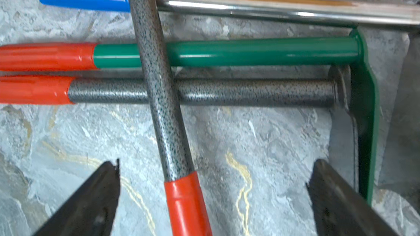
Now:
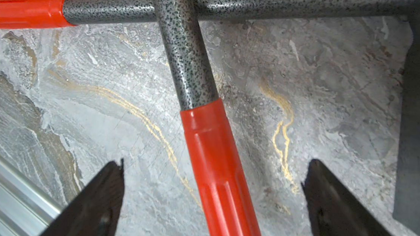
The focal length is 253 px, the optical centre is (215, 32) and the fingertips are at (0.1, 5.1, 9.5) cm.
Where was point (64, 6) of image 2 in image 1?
[70, 89]
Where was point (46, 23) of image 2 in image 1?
[50, 101]
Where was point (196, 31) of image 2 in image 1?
[179, 117]
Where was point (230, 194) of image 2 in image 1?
out of view
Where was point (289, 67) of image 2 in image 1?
[248, 142]
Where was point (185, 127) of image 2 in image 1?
[167, 196]
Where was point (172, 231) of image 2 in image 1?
out of view
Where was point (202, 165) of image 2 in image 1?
[179, 228]
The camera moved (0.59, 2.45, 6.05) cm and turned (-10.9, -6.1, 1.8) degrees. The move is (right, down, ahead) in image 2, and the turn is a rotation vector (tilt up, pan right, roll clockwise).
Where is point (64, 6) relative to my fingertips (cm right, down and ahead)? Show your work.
Match in image 1: (70, 89)
Lens distortion: small
Corrected for the turn = (70, 89) rotated by (10.9, 6.1, -1.8) degrees = (108, 42)
Parallax in x = 108 - 64 = 44 px
Pixels from centre = 108 - 215 = -107 px
Depth = (focal length × move right - pixels from centre × move ahead) / parallax = (253 × 0.59 - (-107) × 6.05) / 44 = (149.27 - (-647.35)) / 44 = 796.62 / 44 = 18.1 cm
Right of the camera ≈ -10.8 cm
Down from the camera ≈ -1.7 cm
Offset = (right, down, depth) - fingertips = (-10.8, -1.7, 18.1) - (0.1, 5.1, 9.5) = (-10.9, -6.8, 8.6) cm
Between the fingers? no
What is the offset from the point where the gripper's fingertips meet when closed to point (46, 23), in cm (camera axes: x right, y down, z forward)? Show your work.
Match in image 1: (50, 101)
Lens distortion: small
Corrected for the turn = (50, 101) rotated by (10.9, 6.1, -1.8) degrees = (92, 53)
Parallax in x = 92 - 46 = 46 px
Pixels from centre = 92 - 215 = -123 px
Depth = (focal length × move right - pixels from centre × move ahead) / parallax = (253 × 0.59 - (-123) × 6.05) / 46 = (149.27 - (-744.15)) / 46 = 893.42 / 46 = 19.4 cm
Right of the camera = (x - centre x) × depth / focal length = (46 - 215) × 19.4 / 253 = -13.0 cm
Down from the camera = (y - centre y) × depth / focal length = (23 - 32) × 19.4 / 253 = -0.7 cm
Offset = (right, down, depth) - fingertips = (-13.0, -0.7, 19.4) - (0.1, 5.1, 9.5) = (-13.1, -5.8, 9.9) cm
Between the fingers? no
